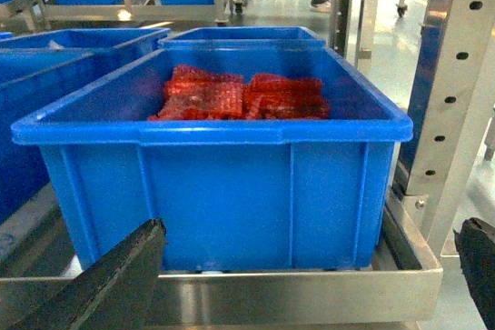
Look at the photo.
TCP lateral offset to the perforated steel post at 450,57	0.17 m to the right.
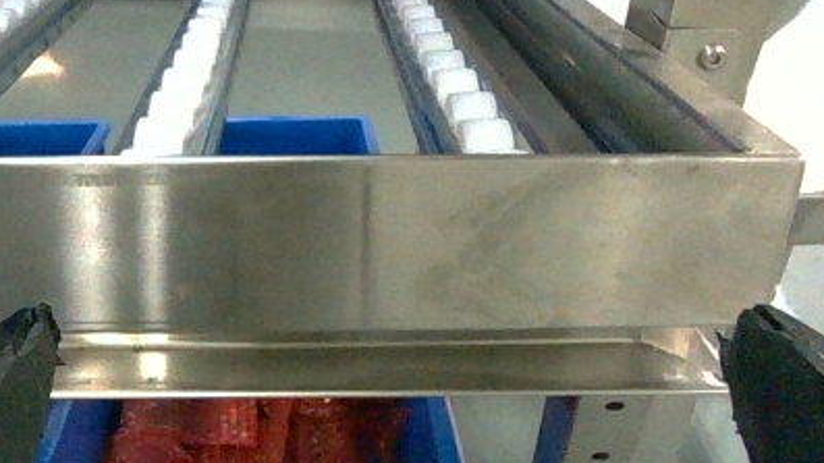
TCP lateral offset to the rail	0.03 m to the left.
